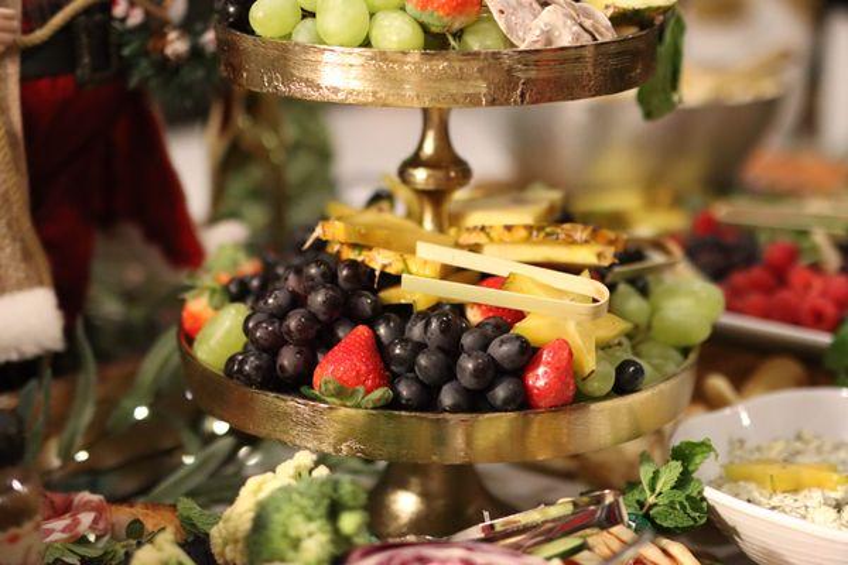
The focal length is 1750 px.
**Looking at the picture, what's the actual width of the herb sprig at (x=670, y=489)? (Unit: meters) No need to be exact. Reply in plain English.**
Roughly 0.05 m.

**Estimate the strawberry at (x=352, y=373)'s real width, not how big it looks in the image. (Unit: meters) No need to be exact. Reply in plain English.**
0.05 m or so.

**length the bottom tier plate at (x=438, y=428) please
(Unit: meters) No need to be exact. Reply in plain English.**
About 0.29 m.

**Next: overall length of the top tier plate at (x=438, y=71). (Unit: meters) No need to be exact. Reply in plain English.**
I'd guess 0.26 m.

